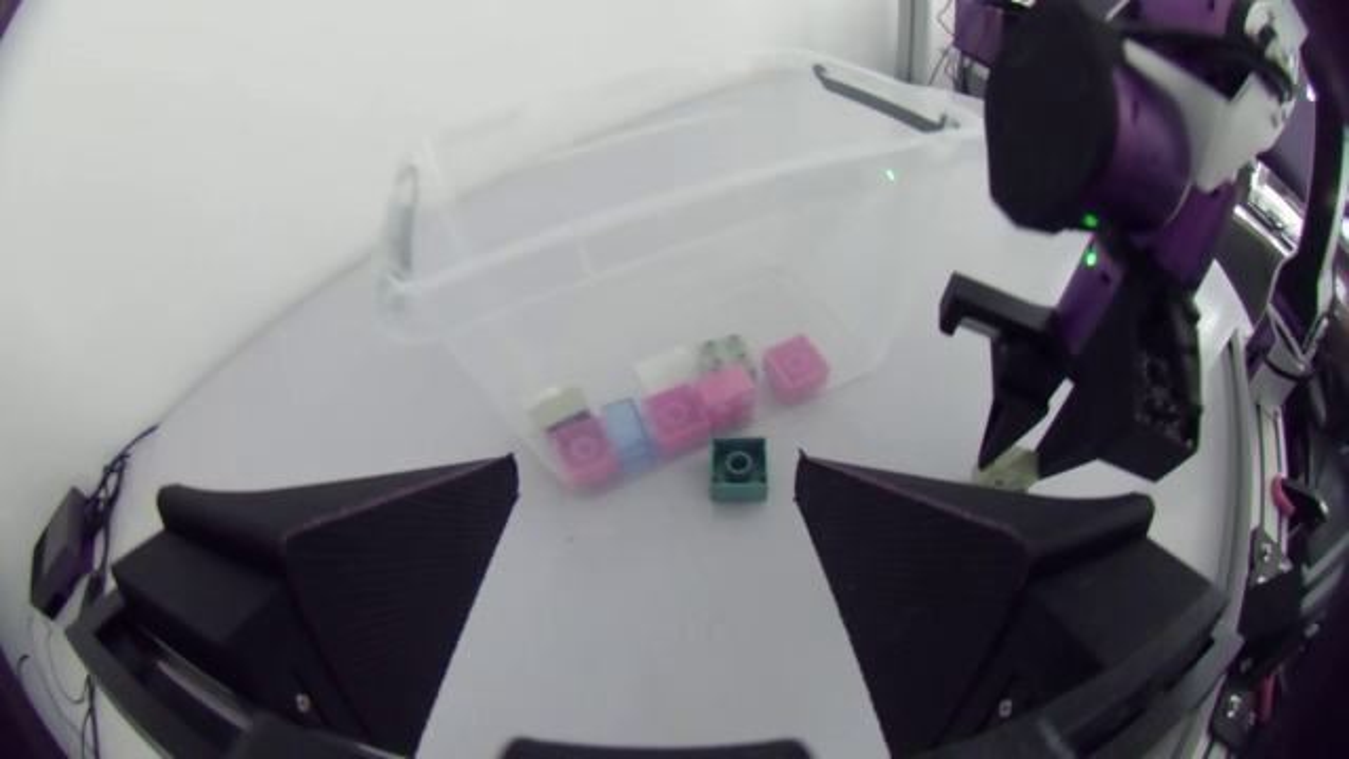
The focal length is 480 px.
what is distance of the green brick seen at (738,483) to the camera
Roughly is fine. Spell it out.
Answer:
twenty-five centimetres
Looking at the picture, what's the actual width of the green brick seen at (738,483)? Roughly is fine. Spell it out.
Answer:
three centimetres
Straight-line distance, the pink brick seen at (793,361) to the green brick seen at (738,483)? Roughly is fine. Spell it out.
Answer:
eight centimetres
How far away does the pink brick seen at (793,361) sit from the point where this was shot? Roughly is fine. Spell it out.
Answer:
twenty-seven centimetres
